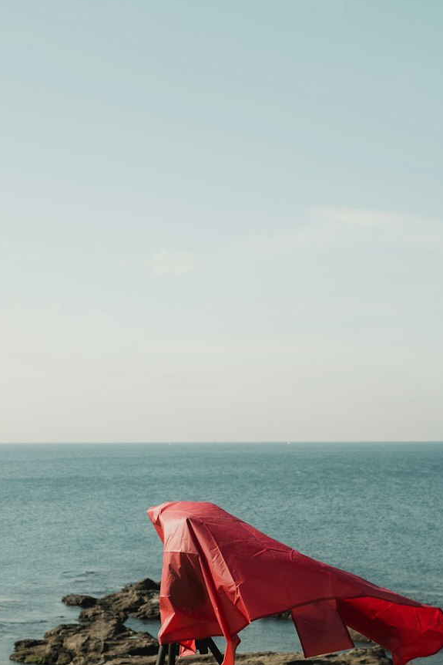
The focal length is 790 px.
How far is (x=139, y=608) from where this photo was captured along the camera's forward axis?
36.9 metres

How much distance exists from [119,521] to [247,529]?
234ft

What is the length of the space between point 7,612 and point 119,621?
787 cm

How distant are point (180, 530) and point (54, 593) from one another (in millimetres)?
38773

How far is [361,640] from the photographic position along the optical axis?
29.5 metres

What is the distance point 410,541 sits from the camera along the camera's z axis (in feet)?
196

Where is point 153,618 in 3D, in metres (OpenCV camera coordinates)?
(-3.27, 13.91, 36.35)

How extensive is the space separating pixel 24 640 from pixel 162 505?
1061 inches

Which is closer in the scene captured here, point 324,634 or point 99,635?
point 324,634

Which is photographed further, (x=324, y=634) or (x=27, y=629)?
(x=27, y=629)

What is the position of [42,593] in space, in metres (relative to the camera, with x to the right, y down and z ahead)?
(-10.19, 14.98, 42.78)

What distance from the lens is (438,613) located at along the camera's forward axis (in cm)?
763

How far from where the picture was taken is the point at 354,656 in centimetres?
2450

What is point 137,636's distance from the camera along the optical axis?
31.3m

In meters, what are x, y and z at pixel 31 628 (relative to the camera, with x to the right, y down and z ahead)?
(-8.77, 13.69, 34.33)

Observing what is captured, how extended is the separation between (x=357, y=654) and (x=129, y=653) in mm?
9111

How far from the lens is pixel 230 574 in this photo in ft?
22.5

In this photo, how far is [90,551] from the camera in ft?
189

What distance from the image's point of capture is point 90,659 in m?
27.6

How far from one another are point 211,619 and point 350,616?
156cm
